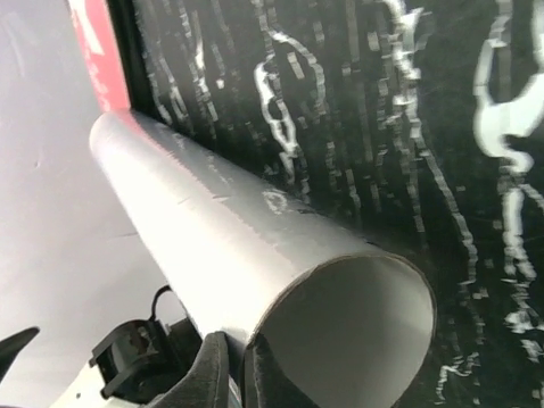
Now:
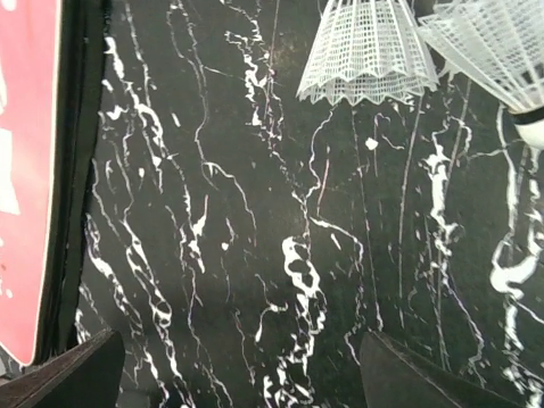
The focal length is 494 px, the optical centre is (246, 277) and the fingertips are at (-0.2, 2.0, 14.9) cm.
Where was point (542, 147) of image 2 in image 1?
out of view
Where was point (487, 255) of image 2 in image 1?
[469, 74]
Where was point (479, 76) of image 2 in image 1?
out of view
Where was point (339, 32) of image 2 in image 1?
out of view
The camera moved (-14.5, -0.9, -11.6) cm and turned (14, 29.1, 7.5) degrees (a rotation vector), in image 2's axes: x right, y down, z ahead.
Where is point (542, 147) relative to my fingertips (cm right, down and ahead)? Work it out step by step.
Same point in image 1: out of view, so can't triangulate
Depth ≈ 20.9 cm
Right of the camera ≈ 12.7 cm
Down from the camera ≈ -5.6 cm
Offset = (right, down, depth) - fingertips = (12.7, -5.6, 20.9) - (-0.2, 2.0, 14.9) = (12.9, -7.6, 6.0) cm
Between the fingers? no
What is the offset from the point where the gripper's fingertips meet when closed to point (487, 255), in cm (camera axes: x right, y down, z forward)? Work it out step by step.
Same point in image 1: (469, 74)
Lens distortion: small
With the camera's turn undone = (469, 74) rotated by (-14, -29.1, -7.5) degrees = (182, 208)
Disparity in x = 182 - 487 = -305 px
Pixels from centre = 182 - 246 = -64 px
Depth = (focal length · move right - pixels from centre · move ahead) / disparity = (494 · (-14.5) - (-64) · (-11.6)) / (-305) = (-7163 - 742.4) / (-305) = -7905.4 / (-305) = 25.9 cm
Right of the camera ≈ 12.8 cm
Down from the camera ≈ -1.2 cm
Offset = (right, down, depth) - fingertips = (12.8, -1.2, 25.9) - (-0.2, 2.0, 14.9) = (13.0, -3.2, 11.0) cm
Between the fingers? no
